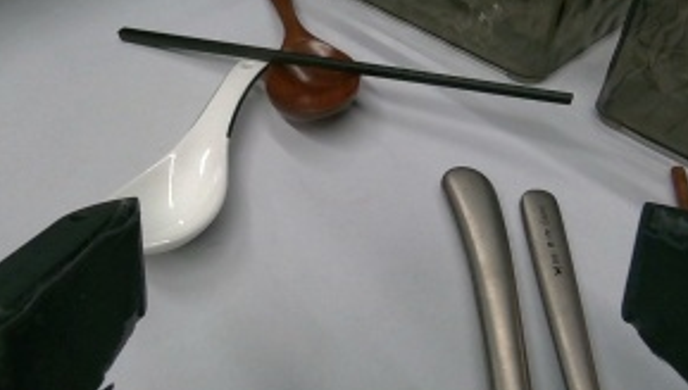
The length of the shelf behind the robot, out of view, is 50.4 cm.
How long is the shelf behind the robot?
The shelf behind the robot is 50.4 cm long.
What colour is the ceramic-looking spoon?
The ceramic-looking spoon is white.
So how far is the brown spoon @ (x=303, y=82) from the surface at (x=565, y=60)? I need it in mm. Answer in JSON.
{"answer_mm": 120}
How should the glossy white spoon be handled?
Gently, by the handle.
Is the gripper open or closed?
The gripper is open.
